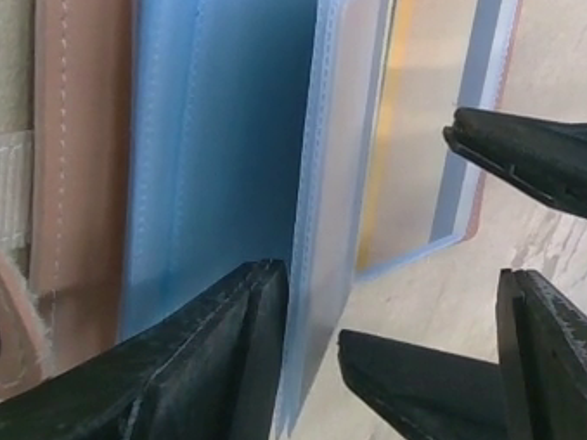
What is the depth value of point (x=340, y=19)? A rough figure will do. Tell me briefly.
13 cm.

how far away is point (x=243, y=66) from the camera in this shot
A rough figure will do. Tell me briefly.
Roughly 14 cm from the viewpoint.

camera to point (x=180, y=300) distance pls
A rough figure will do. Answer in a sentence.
The camera is 16 cm from point (x=180, y=300).

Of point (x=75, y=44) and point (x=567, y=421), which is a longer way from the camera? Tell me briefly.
Looks like point (x=75, y=44).

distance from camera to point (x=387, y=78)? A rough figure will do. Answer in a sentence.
I'd estimate 20 cm.

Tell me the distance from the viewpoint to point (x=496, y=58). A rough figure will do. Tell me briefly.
About 24 cm from the camera.

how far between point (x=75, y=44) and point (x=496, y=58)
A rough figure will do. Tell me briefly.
About 15 cm.

